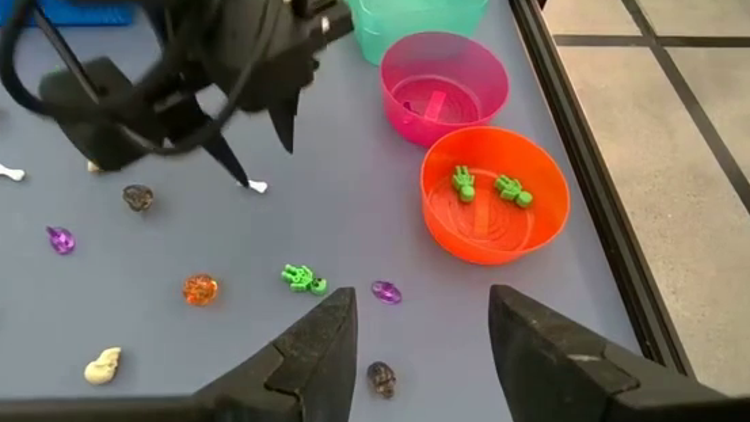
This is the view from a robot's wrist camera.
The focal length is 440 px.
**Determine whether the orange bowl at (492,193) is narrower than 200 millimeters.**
Yes

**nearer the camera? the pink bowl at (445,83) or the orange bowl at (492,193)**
It looks like the orange bowl is nearer.

